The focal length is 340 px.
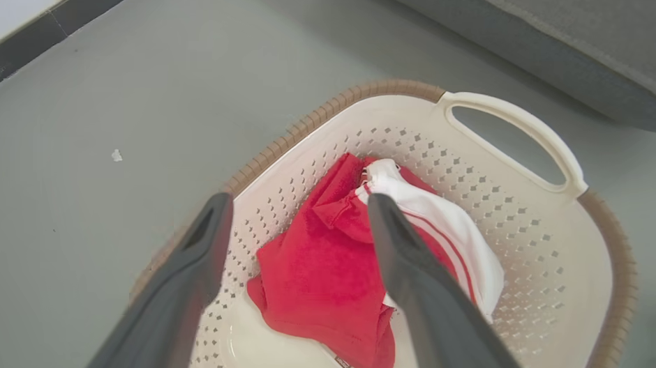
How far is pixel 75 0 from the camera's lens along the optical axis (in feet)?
1.48

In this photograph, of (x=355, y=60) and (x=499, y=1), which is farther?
(x=355, y=60)

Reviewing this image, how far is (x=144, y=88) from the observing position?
43.7 centimetres

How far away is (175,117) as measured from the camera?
419 millimetres

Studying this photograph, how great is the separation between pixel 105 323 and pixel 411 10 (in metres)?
0.52

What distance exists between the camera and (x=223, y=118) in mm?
413

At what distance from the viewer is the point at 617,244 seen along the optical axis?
20.8 centimetres

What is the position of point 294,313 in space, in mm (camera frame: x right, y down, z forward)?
(-29, 108, 293)

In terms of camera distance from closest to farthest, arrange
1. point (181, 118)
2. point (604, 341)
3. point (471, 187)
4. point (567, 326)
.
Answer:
1. point (604, 341)
2. point (567, 326)
3. point (471, 187)
4. point (181, 118)

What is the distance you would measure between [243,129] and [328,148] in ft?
0.52

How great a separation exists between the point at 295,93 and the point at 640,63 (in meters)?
0.34

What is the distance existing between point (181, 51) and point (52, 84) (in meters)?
0.20

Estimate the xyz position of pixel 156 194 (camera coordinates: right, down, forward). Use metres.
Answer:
(-0.200, 0.013, 0.389)

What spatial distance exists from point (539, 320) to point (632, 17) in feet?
0.87

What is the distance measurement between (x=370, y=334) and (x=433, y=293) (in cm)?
23.5

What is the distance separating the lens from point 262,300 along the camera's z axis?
312 millimetres

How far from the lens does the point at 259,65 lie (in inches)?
17.20

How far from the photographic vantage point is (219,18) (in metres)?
0.47

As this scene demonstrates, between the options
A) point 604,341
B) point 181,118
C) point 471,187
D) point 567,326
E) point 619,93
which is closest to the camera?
point 604,341

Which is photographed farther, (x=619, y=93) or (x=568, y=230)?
(x=619, y=93)

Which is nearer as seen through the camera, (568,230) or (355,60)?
(568,230)

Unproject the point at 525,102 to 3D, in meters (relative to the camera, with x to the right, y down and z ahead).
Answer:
(0.229, -0.095, 0.402)

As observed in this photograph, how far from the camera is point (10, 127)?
0.42 metres
